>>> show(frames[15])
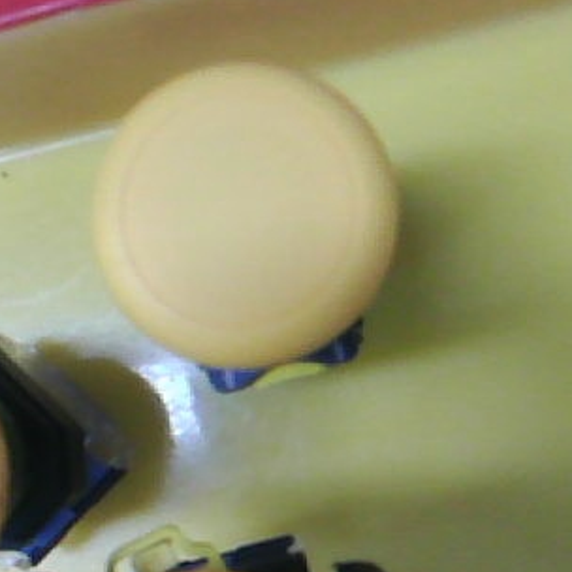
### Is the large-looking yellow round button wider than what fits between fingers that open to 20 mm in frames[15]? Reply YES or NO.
YES

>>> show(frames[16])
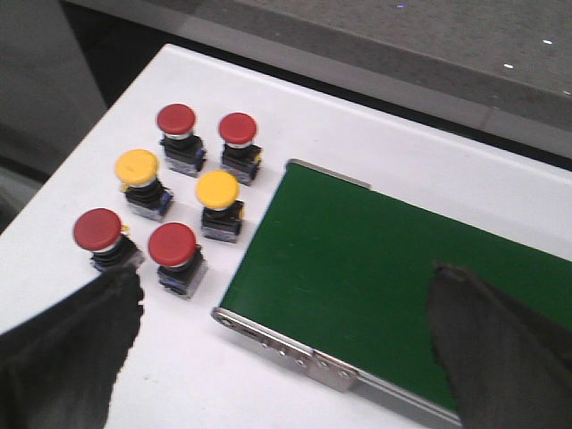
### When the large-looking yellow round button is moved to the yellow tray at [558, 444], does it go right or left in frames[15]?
right

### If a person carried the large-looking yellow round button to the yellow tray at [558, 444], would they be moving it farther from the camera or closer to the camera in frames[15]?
farther

